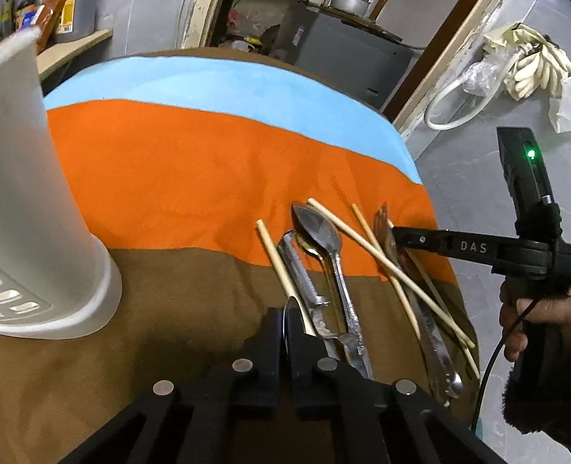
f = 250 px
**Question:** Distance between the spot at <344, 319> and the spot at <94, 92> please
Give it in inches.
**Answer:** 13 inches

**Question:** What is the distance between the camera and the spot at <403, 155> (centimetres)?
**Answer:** 35 centimetres

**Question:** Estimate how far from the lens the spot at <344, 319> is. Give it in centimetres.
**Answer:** 15 centimetres

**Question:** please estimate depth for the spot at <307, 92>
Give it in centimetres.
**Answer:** 31 centimetres

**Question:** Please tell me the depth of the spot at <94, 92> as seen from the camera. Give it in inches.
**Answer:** 7 inches

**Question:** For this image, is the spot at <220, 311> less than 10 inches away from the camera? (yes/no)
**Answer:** yes

